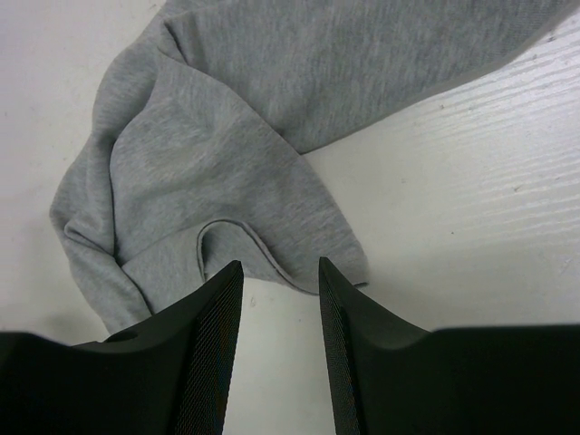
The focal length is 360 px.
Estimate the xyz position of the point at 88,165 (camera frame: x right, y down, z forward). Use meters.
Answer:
(-0.142, -0.039, 0.247)

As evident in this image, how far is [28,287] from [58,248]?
0.079m

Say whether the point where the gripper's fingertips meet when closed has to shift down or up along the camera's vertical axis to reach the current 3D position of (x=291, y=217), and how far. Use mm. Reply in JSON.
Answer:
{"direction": "up", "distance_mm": 21}

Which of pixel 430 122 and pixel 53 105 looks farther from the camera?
pixel 53 105

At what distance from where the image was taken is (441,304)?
16.9 centimetres

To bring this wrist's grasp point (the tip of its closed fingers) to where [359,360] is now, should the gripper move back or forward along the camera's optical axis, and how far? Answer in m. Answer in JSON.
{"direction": "back", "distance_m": 0.091}

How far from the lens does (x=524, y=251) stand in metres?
0.151

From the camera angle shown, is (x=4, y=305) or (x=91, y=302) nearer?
(x=91, y=302)

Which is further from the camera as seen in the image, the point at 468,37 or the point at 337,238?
the point at 337,238

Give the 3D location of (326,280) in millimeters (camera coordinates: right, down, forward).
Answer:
(11, 19, 116)

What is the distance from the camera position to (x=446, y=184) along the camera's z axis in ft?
0.536

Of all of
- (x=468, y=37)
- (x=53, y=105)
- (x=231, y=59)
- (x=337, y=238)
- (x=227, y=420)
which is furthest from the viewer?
(x=53, y=105)

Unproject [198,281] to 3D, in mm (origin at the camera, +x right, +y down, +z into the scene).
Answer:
(-59, 39, 227)

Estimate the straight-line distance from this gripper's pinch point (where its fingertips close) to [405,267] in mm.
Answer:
67

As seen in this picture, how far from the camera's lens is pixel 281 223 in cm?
20.8

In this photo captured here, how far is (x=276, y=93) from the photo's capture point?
0.202 metres

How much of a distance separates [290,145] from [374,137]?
0.046 meters

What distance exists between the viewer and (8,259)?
380 mm

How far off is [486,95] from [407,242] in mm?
74

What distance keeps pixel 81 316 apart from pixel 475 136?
0.343 metres

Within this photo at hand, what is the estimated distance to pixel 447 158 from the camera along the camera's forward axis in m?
0.162

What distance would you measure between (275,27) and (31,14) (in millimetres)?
262

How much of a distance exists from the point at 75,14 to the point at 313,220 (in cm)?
26.4

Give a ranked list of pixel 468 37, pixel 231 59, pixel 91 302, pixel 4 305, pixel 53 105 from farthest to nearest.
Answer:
1. pixel 4 305
2. pixel 53 105
3. pixel 91 302
4. pixel 231 59
5. pixel 468 37

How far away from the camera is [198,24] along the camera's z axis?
22.0cm

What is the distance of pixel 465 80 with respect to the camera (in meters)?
0.156

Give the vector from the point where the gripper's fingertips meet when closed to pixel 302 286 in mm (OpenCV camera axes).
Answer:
(11, 18, 51)
